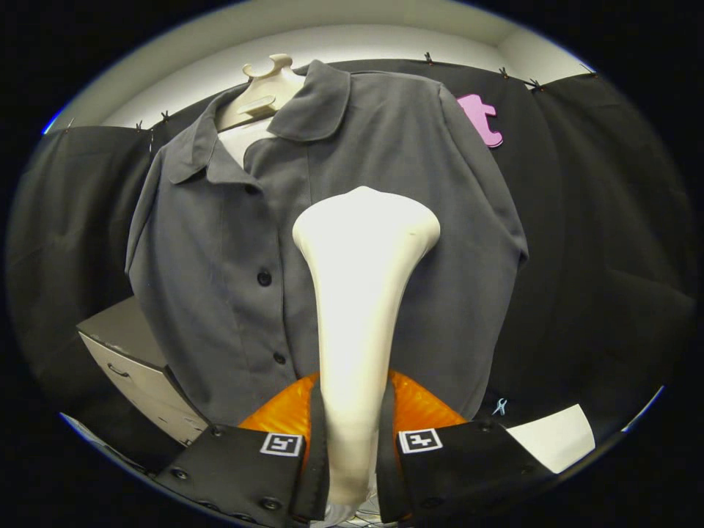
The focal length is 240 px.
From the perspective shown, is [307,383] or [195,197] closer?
[307,383]

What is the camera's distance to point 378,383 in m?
0.10

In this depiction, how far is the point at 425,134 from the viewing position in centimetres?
17.8

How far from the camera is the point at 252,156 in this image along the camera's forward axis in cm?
19.3

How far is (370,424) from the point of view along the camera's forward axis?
8.7cm

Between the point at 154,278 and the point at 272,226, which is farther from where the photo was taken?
the point at 154,278

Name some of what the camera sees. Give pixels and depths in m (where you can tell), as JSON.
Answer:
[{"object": "mannequin", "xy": [261, 92]}, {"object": "garment steamer", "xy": [360, 293], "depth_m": 0.116}, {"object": "matt grey woven cloth shirt", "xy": [228, 249], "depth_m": 0.215}]

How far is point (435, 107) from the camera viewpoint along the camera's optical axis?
169 millimetres

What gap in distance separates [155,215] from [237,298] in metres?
0.19

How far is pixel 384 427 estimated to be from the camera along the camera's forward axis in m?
0.07

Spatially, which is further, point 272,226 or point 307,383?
point 272,226

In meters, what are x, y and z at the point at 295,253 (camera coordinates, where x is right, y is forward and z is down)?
(-0.049, 0.206, -0.011)

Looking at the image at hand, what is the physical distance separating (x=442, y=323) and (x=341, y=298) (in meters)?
0.12

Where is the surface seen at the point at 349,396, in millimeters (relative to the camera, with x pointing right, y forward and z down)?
(-1, 95, 70)

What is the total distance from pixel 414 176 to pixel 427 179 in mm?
11

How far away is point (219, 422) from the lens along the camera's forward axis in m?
0.25

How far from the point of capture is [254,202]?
19.7cm

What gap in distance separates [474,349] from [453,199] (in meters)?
0.15
